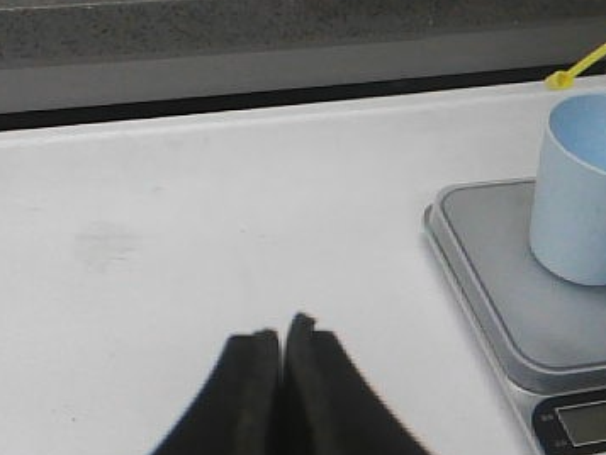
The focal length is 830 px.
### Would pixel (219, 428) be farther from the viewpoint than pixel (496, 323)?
nope

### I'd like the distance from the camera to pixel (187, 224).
52.9 centimetres

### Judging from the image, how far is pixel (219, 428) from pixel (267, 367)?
2.1 centimetres

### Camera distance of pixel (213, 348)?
45.6 centimetres

